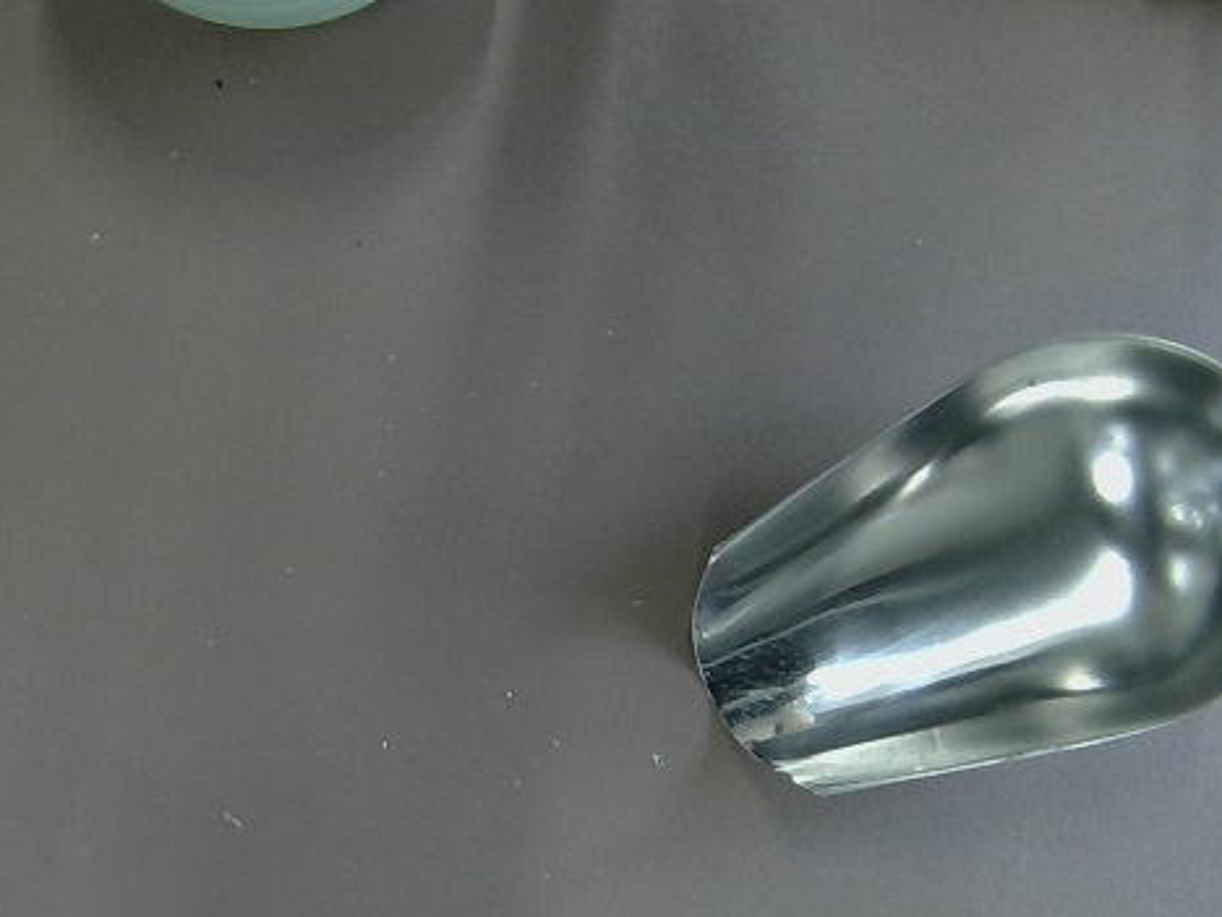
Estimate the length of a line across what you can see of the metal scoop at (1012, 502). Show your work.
True size ≈ 9.8 cm
Opposite edges: (987, 368), (1060, 750)
Size in pixels = √((1060 - 987)² + (750 - 368)²) = 389 px
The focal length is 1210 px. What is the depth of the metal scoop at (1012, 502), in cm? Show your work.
Distance = focal length × true size / size in pixels = 1210 × 9.8 / 389 = 30.5 cm
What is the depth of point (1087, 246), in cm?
33.7
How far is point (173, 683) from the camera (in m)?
0.34
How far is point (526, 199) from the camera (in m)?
0.35
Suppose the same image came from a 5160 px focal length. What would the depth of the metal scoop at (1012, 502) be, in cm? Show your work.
Distance = focal length × true size / size in pixels = 5160 × 9.8 / 389 = 130.0 cm
